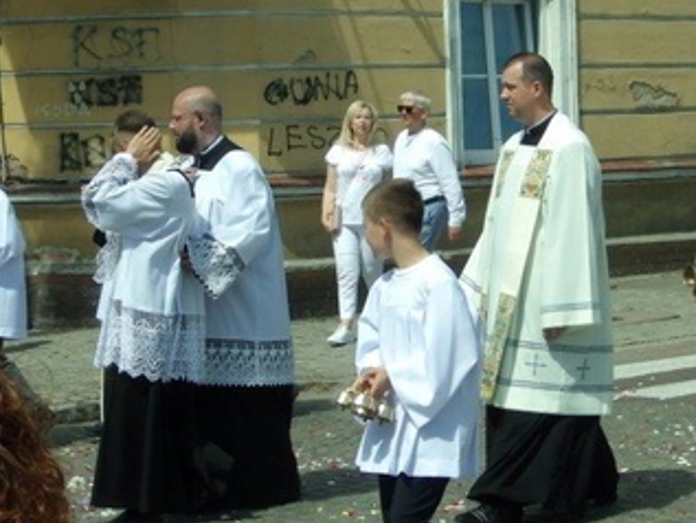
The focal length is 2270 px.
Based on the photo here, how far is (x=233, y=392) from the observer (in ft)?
32.7

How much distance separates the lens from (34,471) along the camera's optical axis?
2.61 meters

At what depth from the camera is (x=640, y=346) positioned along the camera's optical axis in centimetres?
1584

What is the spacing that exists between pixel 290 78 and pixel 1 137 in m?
2.40

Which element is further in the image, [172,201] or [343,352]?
[343,352]

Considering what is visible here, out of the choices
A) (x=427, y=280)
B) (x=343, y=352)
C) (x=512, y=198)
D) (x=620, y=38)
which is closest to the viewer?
(x=427, y=280)

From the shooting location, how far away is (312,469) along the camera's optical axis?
11.0 meters

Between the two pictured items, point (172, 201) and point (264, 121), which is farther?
point (264, 121)

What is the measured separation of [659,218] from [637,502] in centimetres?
1111

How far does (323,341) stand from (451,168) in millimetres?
1636

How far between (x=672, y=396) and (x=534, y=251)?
403 cm

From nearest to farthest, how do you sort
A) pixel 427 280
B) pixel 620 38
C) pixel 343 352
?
pixel 427 280 → pixel 343 352 → pixel 620 38

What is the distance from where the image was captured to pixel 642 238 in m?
20.4

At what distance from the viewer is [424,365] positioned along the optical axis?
7.02 m

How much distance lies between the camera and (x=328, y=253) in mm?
18352

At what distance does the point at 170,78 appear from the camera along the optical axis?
18.2 meters

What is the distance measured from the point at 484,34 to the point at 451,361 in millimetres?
12995

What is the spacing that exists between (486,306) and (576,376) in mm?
486

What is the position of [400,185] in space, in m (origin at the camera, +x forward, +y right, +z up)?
(7.33, 0.17, 0.24)

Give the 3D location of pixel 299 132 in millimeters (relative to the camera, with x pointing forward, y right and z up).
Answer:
(18297, -387, 1032)

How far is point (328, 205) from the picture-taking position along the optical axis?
1655 cm

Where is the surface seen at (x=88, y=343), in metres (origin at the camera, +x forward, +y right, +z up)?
(16.83, -1.90, -0.61)
